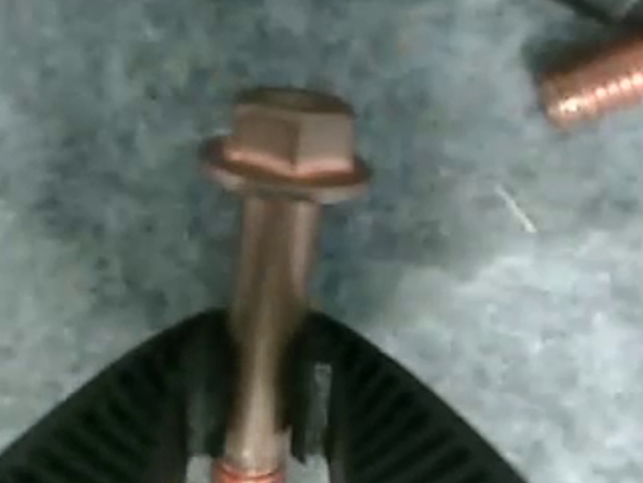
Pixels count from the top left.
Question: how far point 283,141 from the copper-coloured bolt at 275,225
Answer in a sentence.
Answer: The distance is about 1.1 centimetres.

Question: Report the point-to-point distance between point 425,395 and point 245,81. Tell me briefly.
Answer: Best guess: 4.6 centimetres.

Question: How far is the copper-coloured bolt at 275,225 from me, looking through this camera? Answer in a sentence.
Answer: Its depth is about 10.6 centimetres.

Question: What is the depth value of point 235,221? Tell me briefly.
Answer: Depth: 12.2 centimetres.

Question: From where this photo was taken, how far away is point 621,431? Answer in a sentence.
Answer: It's 12.4 centimetres away.

